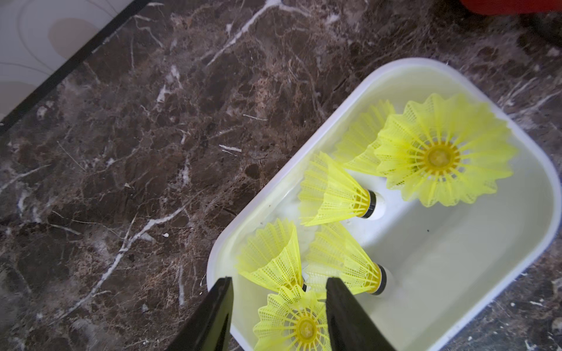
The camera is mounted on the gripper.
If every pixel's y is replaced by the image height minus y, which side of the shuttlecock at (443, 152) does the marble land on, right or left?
left
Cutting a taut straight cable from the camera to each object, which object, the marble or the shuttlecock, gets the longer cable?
the marble
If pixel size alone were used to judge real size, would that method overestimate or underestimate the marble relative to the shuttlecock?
underestimate
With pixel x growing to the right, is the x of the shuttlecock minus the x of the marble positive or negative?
positive
